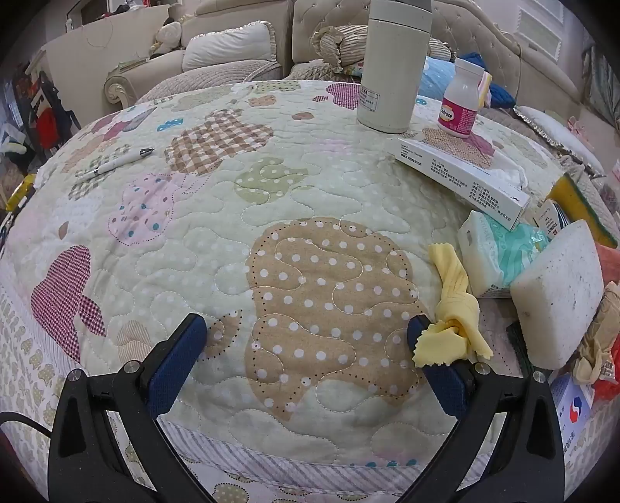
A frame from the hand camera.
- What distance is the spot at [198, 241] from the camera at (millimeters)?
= 142
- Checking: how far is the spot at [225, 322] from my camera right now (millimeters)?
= 113
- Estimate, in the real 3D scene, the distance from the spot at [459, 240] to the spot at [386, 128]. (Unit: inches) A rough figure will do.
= 6
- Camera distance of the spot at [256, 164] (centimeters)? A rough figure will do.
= 19
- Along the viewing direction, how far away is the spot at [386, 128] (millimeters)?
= 224
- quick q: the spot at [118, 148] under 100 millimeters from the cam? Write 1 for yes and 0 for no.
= 0
